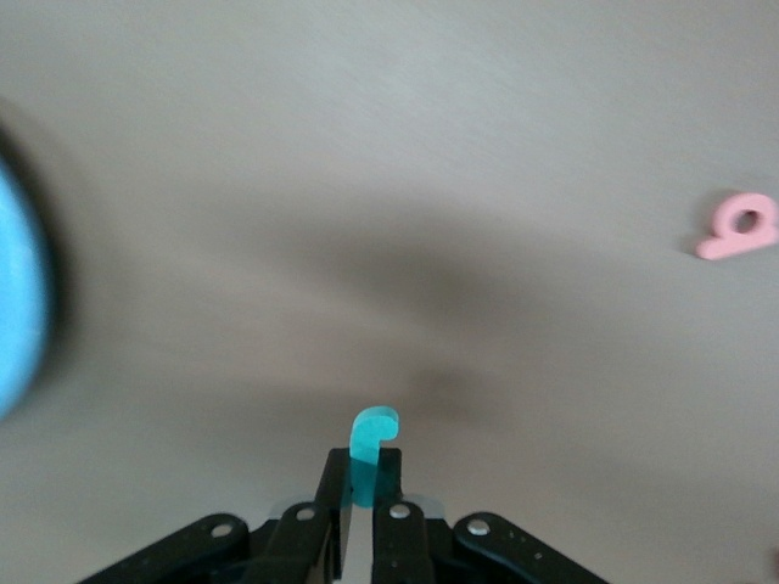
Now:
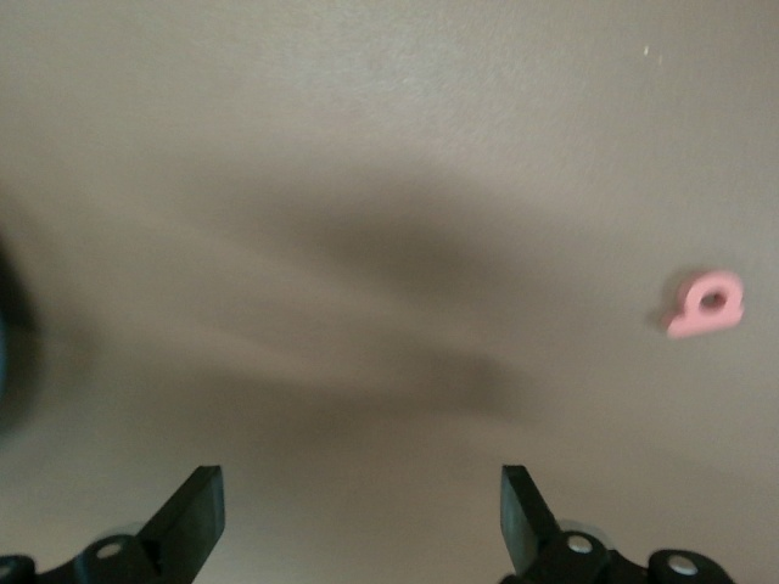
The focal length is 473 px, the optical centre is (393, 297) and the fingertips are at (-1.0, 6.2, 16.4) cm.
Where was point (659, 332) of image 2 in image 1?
[691, 257]
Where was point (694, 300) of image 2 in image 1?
[727, 222]
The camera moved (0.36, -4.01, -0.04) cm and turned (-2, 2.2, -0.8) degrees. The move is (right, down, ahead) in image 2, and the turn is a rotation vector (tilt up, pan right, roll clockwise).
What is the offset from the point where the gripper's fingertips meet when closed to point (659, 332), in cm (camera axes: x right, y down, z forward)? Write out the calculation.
Match in image 1: (691, 257)
Lens distortion: small
With the camera's turn undone = (691, 257) rotated by (2, -2.2, 0.8) degrees = (668, 245)
Disparity in y = 245 − 332 = -87 px
Pixels from centre = 245 − 297 = -52 px
Depth = (focal length × move down − pixels from centre × move ahead) ÷ disparity = (473 × (-4.01) − (-52) × (-0.04)) ÷ (-87) = (-1896.73 − 2.08) ÷ (-87) = -1898.81 ÷ (-87) = 21.8 cm
Right of the camera ≈ 12.4 cm
Down from the camera ≈ 1.7 cm
From the fingertips = (right, down, depth) − fingertips = (12.4, 1.7, 21.8) − (-1.0, 6.2, 16.4) = (13.4, -4.5, 5.4) cm
Between the fingers? no
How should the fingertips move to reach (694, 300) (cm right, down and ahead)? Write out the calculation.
Match in image 1: (727, 222)
Lens distortion: small
With the camera's turn undone = (727, 222) rotated by (2, -2.2, 0.8) degrees = (703, 212)
Disparity in y = 212 − 300 = -88 px
Pixels from centre = 212 − 297 = -85 px
Depth = (focal length × move down − pixels from centre × move ahead) ÷ disparity = (473 × (-4.01) − (-85) × (-0.04)) ÷ (-88) = (-1896.73 − 3.4) ÷ (-88) = -1900.13 ÷ (-88) = 21.6 cm
Right of the camera ≈ 13.9 cm
Down from the camera ≈ 0.2 cm
From the fingertips = (right, down, depth) − fingertips = (13.9, 0.2, 21.6) − (-1.0, 6.2, 16.4) = (14.9, -6.0, 5.2) cm
Between the fingers? no
